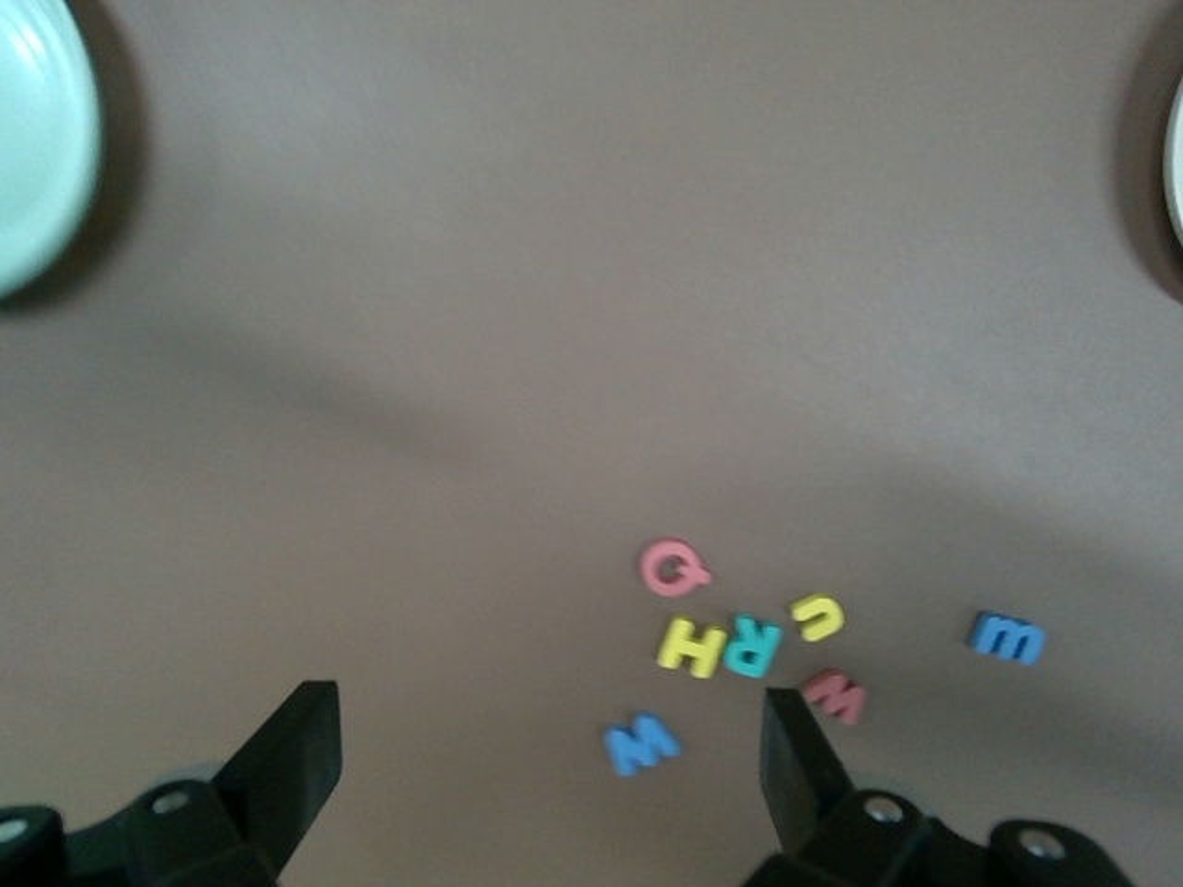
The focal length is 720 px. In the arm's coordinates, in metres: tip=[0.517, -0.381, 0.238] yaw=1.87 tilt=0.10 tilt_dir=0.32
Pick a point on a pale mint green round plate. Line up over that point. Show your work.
Pale mint green round plate: at (50, 130)
Spot straight below the gripper: (577, 481)
Offset right in the picture ~ -0.257 m
Offset up in the picture ~ 0.187 m
Picture right, in the arm's axes = (cos(yaw), sin(yaw)) = (cos(1.87), sin(1.87)) = (-0.295, 0.956)
Picture up, in the arm's axes = (-sin(yaw), cos(yaw)) = (-0.956, -0.295)
Move = offset right * picture right + offset up * picture up = -0.257 * (-0.295, 0.956) + 0.187 * (-0.956, -0.295) = (-0.103, -0.301) m
Target = tip + move = (0.517, -0.381) + (-0.103, -0.301) = (0.414, -0.682) m
Distance to move = sqrt((-0.103)**2 + (-0.301)**2) = 0.318 m
Lined up before moving (within 0.02 m)? 0.318 >= 0.02, so no
